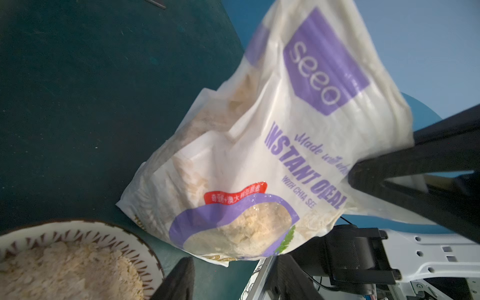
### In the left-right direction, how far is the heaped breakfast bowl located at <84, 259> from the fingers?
95 millimetres to the left, roughly.

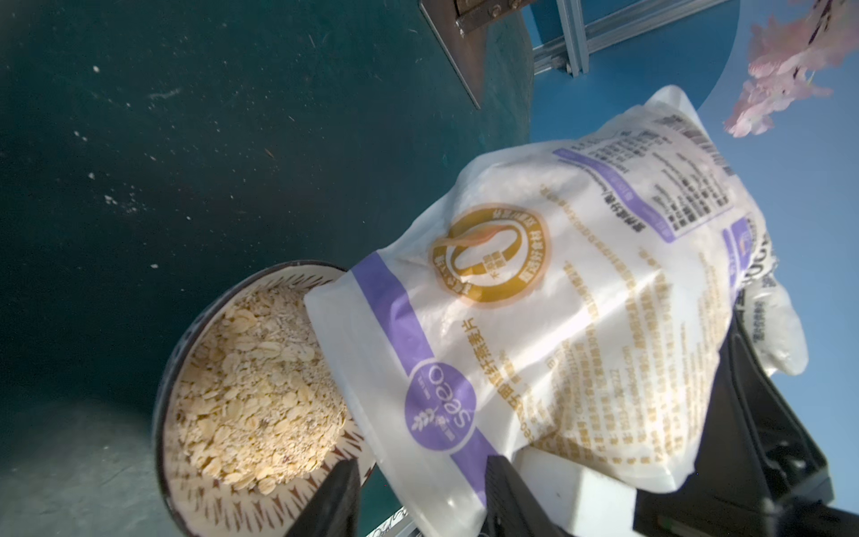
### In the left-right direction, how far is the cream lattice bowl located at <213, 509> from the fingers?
81 millimetres to the left, roughly.

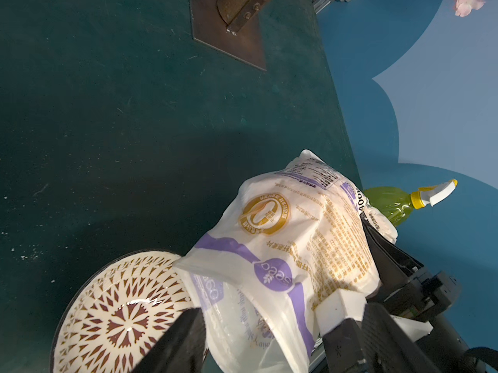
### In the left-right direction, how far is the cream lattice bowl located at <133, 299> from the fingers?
134 millimetres to the left, roughly.

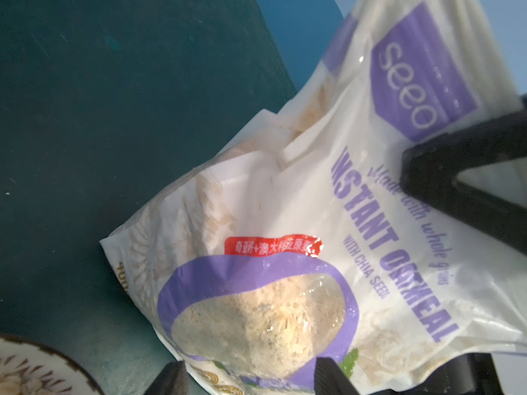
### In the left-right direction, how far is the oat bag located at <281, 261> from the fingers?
11 millimetres to the right, roughly.

